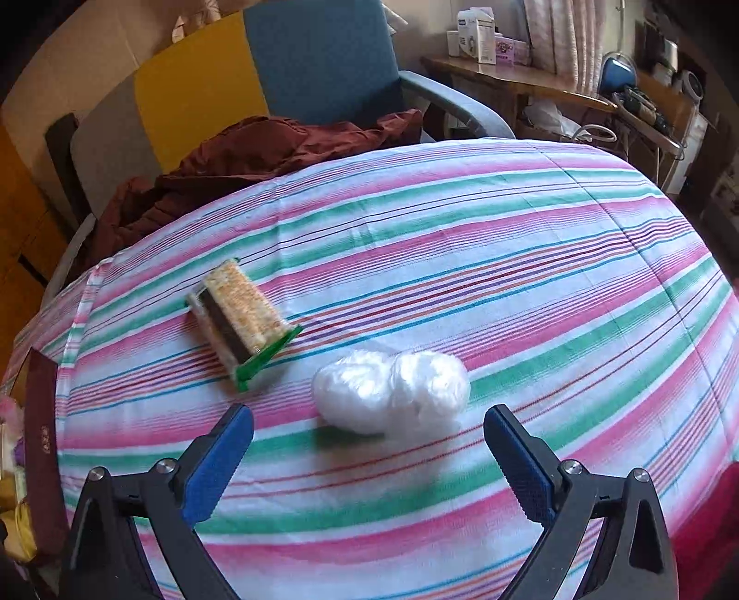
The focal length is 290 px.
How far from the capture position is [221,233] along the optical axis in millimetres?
255

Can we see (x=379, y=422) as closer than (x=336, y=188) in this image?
Yes

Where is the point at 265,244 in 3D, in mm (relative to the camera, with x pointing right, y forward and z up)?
(-91, 233, 70)

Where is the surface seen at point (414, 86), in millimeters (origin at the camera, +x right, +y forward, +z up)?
(115, 523, 596)

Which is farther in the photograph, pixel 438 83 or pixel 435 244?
pixel 438 83

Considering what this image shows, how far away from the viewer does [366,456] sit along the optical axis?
13.7cm

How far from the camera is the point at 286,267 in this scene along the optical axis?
213 millimetres

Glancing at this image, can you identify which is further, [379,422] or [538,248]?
[538,248]

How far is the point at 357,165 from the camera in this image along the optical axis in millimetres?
279

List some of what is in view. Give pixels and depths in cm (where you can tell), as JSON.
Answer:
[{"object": "striped tablecloth", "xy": [508, 259], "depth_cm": 18.9}, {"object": "chair", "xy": [259, 69]}, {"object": "snack bar", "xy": [240, 319], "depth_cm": 17.2}]

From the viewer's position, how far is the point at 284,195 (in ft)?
0.87

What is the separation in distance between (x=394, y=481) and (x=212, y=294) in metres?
0.17

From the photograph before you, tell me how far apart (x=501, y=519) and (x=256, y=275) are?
0.772ft

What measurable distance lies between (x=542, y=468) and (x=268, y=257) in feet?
0.75

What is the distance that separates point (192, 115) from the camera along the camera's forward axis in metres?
0.52

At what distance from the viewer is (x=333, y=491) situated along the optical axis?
0.424 ft

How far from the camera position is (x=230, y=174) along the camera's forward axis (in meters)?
0.35

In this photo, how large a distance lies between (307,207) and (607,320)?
27.2cm
